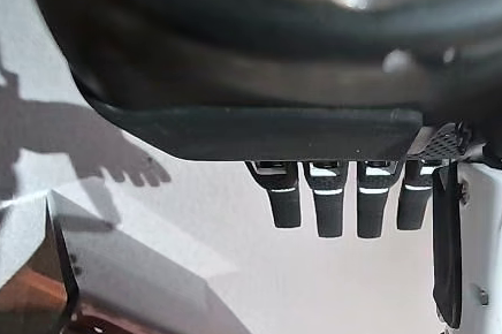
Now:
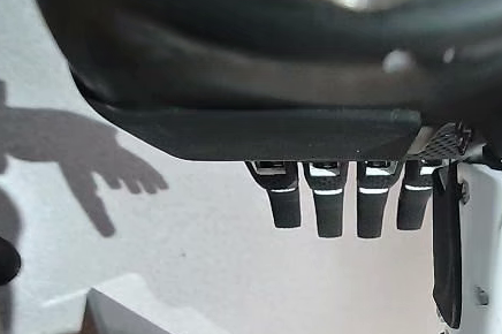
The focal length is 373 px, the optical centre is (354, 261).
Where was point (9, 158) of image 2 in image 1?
out of view
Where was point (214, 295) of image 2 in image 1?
[190, 207]
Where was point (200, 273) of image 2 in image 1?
[172, 182]
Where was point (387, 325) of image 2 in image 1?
[382, 250]
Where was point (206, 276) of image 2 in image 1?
[179, 186]
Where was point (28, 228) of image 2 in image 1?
out of view
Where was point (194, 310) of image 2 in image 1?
[169, 222]
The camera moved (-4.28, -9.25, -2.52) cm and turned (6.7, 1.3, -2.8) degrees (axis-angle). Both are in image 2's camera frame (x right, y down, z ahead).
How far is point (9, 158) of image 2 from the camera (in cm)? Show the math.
In image 1: out of view, so can't triangulate
Estimated depth ~ 43.4 cm
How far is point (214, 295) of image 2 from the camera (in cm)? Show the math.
In image 1: (190, 207)
Lens distortion: small
Without the rotation = (190, 207) rotated by (-6.7, -1.3, 2.8) degrees = (183, 243)
Shift in y = 243 - 295 = -52 px
Pixels from centre = 243 - 261 = -18 px
Depth = (focal length * move down - pixels from centre * move ahead) / shift = (373 * (-9.25) - (-18) * (-2.52)) / (-52) = (-3450.25 - 45.36) / (-52) = -3495.61 / (-52) = 67.2 cm
